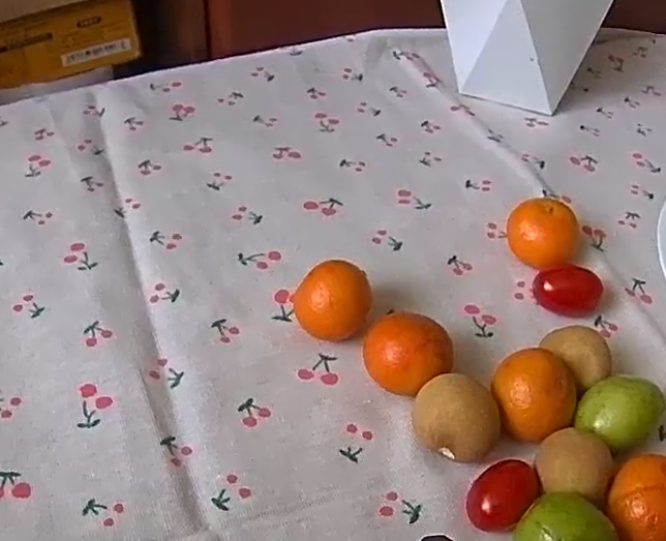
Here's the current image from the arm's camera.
What's the distance to the point at (x=608, y=166) from the camera position?
40.3 cm
distance the point at (x=434, y=0) and the point at (x=552, y=111)
10.6 cm
At what distance from the camera does the point at (x=78, y=456) appear?
23.8 cm
How far away does the point at (x=544, y=362) sit from the point where this was shot?
25.5 cm
which one is more distant the point at (x=434, y=0) or the point at (x=580, y=270)
the point at (x=434, y=0)
how far is it the point at (x=254, y=425) to the point at (x=608, y=166)
25.6 cm
depth from camera for the point at (x=552, y=111)
43.9 cm
Work out how far the point at (x=254, y=425) is from the camera's viewpoint.
25.6 cm
